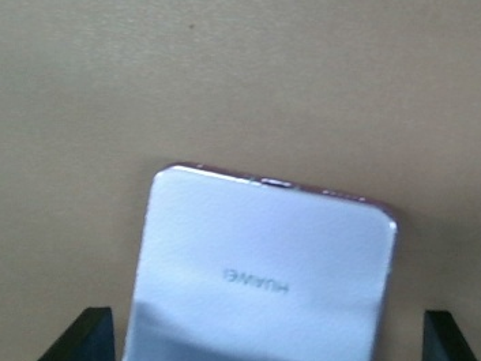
teleop check: sideways distance from claw to the phone at x=258, y=314? Report lengths in centimeters.
Left 0.4 centimetres.
